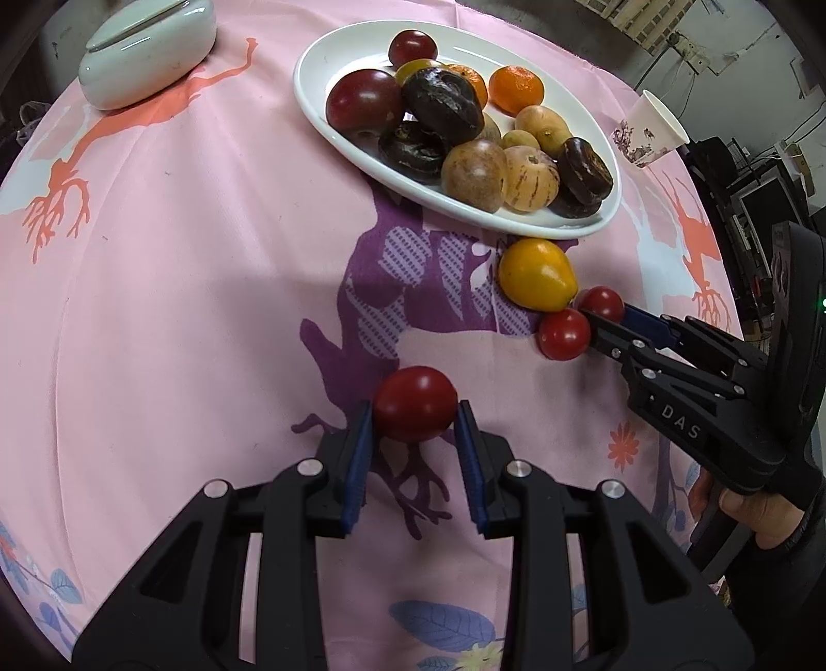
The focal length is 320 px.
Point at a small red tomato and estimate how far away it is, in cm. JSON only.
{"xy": [414, 404], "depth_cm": 11.0}
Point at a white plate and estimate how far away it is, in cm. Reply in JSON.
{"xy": [331, 61], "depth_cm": 16.7}
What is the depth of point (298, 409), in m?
0.127
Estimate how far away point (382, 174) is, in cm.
13.1
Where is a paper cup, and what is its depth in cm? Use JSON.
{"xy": [649, 131], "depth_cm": 20.5}
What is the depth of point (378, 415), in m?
0.114
